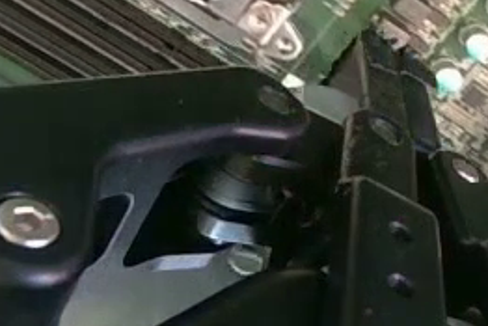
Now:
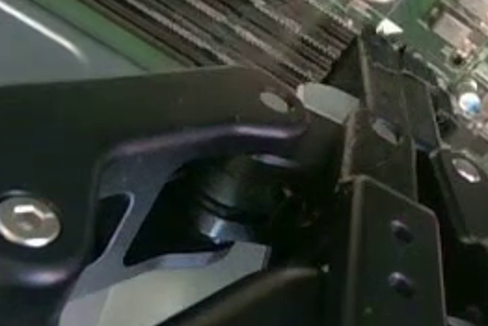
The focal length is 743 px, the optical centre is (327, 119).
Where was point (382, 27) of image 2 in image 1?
[288, 79]
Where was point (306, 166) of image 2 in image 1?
on the gripper
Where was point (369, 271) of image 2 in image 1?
on the gripper
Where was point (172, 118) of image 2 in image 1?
on the gripper
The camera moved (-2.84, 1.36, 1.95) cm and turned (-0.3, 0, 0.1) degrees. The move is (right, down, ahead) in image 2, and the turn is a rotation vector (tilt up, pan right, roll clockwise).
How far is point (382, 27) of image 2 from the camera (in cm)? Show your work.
In image 1: (288, 79)
Lens distortion: small
Corrected for the turn = (288, 79) rotated by (0.3, 0, -0.1) degrees = (288, 75)
Parallax in x = 288 - 382 = -94 px
Pixels from centre = 288 - 327 = -39 px
Depth = (focal length * move right - pixels from centre * move ahead) / parallax = (743 * (-2.84) - (-39) * 1.95) / (-94) = (-2110.12 - (-76.05)) / (-94) = -2034.07 / (-94) = 21.6 cm
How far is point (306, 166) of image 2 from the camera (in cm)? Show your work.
In image 1: it moves with the camera, so can't triangulate
Depth by eye: about 11.2 cm
